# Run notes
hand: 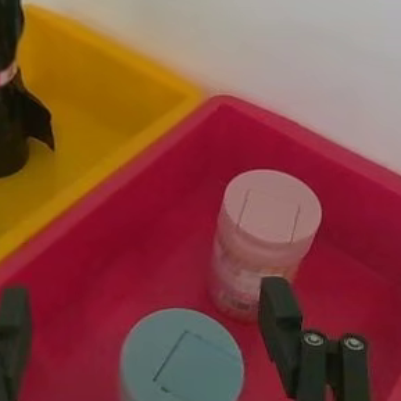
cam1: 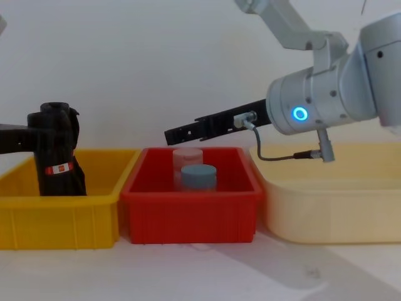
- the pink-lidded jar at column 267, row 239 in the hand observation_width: 4.6 centimeters
